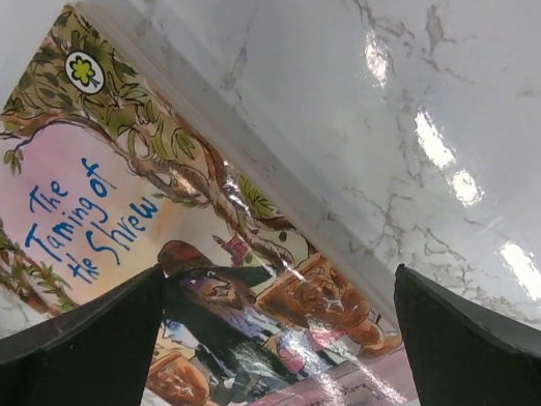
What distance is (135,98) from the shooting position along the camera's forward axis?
13.2cm

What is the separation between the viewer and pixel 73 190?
155 millimetres

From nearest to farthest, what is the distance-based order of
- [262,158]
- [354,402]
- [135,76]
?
[135,76], [262,158], [354,402]

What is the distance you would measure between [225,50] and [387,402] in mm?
163

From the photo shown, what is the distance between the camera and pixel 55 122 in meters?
0.142

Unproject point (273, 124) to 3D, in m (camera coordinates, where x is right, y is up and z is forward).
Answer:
(0.001, 0.028, 0.148)

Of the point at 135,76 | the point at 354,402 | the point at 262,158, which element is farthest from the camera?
the point at 354,402

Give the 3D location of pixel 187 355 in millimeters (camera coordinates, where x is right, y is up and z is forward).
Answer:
(-39, -73, 190)

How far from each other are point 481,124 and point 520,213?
0.133 ft

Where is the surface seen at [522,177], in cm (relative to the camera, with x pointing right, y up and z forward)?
(9.3, 0.9, 14.6)

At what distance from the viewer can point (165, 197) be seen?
0.484 feet

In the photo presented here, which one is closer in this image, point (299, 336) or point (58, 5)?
point (58, 5)

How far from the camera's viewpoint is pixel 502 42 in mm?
129

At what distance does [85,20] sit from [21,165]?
0.207 feet

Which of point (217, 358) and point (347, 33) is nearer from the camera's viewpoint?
point (347, 33)

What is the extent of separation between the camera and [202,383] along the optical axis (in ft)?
0.651

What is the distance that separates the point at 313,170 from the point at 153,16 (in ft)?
0.247

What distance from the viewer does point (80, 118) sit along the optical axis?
13.9 centimetres

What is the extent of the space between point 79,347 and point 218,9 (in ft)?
0.353

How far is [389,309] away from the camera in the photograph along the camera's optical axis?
0.520ft

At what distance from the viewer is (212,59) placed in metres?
0.140

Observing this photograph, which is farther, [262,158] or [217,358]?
[217,358]

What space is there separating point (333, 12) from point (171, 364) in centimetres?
16.8
